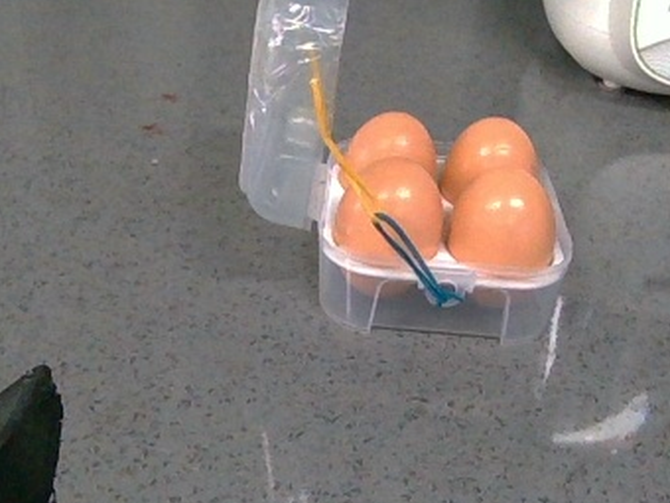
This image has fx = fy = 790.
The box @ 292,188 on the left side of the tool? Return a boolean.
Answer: true
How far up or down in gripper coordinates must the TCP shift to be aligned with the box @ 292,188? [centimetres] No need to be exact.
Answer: down by 6
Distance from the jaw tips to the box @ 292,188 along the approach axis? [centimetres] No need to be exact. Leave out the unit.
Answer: 18
